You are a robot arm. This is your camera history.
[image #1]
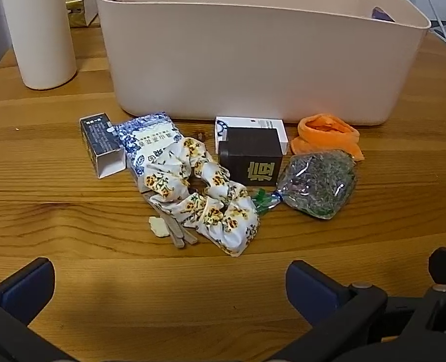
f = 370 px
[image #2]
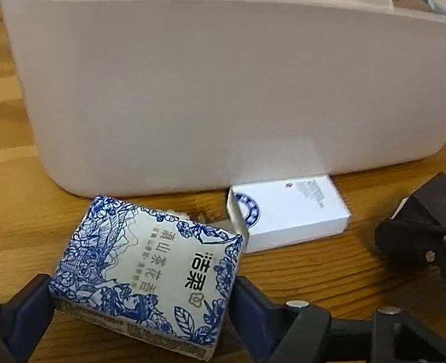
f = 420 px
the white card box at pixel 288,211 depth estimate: 0.21m
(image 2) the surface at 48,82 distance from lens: 0.14m
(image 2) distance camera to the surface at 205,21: 0.13m
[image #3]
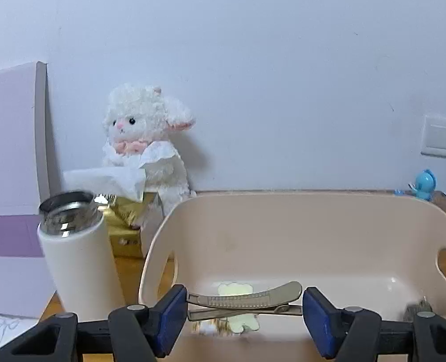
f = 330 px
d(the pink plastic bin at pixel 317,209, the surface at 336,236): 0.04m
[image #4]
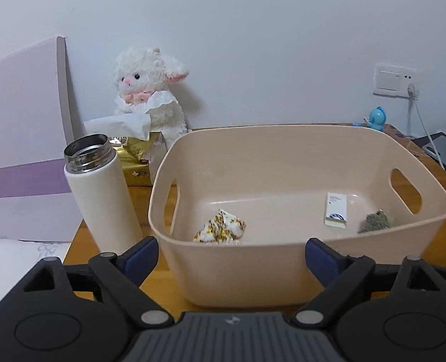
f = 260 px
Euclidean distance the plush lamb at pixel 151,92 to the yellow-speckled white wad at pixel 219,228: 0.31m
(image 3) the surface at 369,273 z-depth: 0.37m
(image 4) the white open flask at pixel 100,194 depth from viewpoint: 0.25m
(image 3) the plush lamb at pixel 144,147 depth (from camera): 0.52m
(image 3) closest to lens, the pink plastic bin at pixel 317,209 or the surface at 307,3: The pink plastic bin at pixel 317,209
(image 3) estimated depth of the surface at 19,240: 0.57m
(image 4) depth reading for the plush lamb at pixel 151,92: 0.48m
